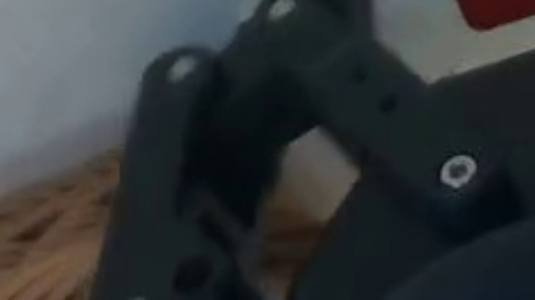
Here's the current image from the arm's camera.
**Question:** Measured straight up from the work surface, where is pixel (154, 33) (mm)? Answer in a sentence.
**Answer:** It's 0 mm up.

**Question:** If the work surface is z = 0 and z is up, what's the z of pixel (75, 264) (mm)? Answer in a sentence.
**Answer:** It's 60 mm up.

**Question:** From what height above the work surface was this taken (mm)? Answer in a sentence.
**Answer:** It's 247 mm up.

